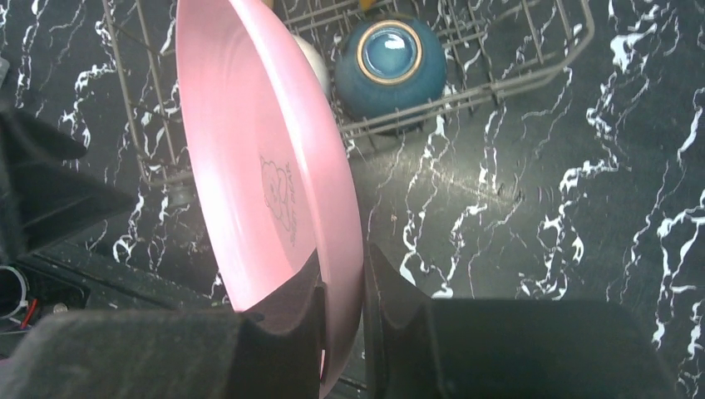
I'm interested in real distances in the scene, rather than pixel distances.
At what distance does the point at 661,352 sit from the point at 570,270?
0.122 m

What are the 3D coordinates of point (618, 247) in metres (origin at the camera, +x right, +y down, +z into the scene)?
(0.283, 0.047, 0.380)

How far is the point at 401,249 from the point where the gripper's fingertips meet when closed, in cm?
26.7

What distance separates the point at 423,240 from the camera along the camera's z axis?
40.6 cm

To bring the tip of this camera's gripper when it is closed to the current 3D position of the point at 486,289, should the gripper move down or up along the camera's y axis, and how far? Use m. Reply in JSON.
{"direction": "down", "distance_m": 0.076}

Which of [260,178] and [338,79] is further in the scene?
[338,79]

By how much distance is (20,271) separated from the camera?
45.6cm

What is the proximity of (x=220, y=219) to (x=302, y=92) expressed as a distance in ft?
0.581

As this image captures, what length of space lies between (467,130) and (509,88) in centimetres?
6.5

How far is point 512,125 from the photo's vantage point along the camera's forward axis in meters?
0.396

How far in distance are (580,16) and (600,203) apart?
205mm

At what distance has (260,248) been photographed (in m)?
0.235

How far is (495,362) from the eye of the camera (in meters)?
0.030

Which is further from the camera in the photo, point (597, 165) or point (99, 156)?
point (99, 156)

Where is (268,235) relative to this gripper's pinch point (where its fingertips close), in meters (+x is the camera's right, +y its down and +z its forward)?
(-0.052, 0.002, 0.080)

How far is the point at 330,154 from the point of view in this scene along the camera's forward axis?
0.327 ft

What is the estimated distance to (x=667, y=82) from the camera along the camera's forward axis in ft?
1.236

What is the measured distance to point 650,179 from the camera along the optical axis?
0.377m

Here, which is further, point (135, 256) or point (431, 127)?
point (135, 256)

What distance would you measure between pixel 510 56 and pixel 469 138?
10.1 centimetres

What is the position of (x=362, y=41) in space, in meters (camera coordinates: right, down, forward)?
(0.008, -0.152, 0.339)

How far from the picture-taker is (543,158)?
1.283 feet

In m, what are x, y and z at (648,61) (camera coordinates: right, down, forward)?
(0.314, -0.151, 0.380)

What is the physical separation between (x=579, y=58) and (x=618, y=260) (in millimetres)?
222

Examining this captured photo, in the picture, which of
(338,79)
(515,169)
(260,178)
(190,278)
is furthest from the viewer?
(190,278)

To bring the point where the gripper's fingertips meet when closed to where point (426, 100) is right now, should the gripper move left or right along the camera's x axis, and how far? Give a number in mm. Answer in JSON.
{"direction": "right", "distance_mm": 74}

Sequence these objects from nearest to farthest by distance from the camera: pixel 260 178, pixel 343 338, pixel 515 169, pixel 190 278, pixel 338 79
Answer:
1. pixel 343 338
2. pixel 260 178
3. pixel 338 79
4. pixel 515 169
5. pixel 190 278
